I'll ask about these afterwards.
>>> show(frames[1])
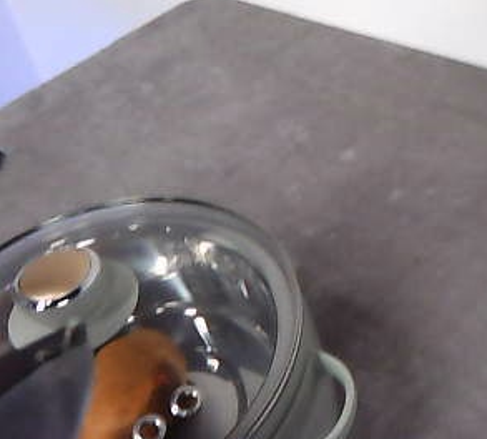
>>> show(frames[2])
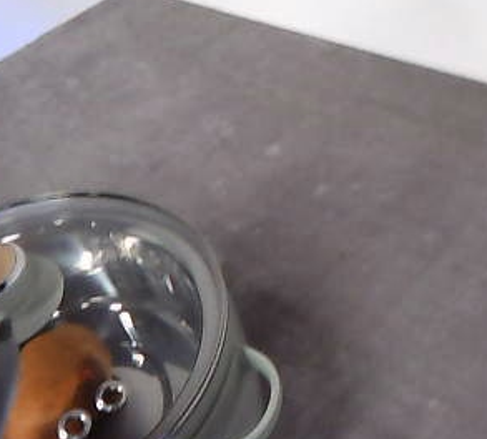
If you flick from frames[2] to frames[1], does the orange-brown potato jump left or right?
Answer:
right
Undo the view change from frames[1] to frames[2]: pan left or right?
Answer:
left
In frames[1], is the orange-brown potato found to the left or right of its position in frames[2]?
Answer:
right
